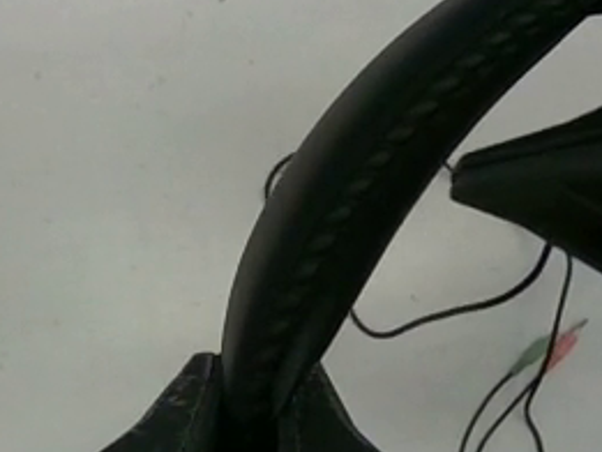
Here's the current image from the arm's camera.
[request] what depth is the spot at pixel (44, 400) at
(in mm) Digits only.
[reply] 510
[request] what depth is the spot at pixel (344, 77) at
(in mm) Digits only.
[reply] 602
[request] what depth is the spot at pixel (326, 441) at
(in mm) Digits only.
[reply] 103
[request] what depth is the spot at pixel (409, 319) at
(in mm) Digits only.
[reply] 573
